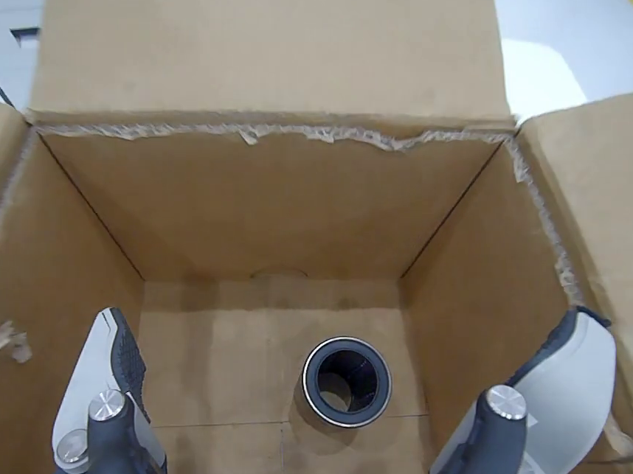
For the short black hollow cylinder at pixel (x=344, y=380), the width is 2 inches.
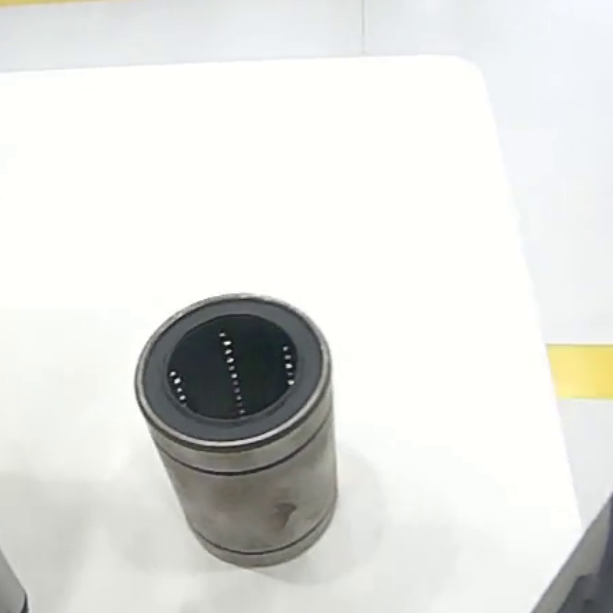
For the dark metal sleeve at pixel (x=235, y=431), the width is 2 inches.
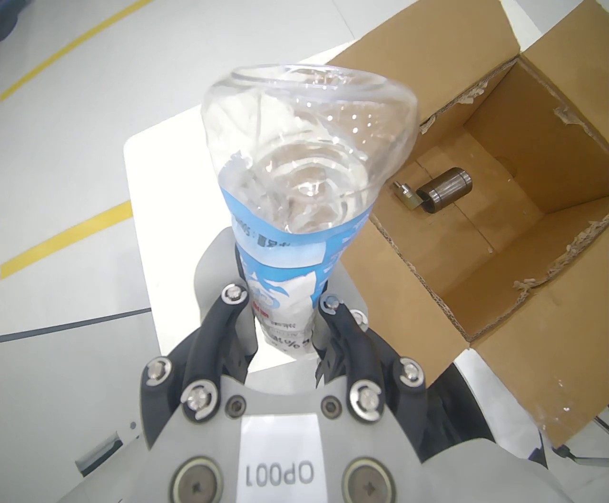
For the metal cylinder at pixel (x=444, y=189), the width is 2 inches.
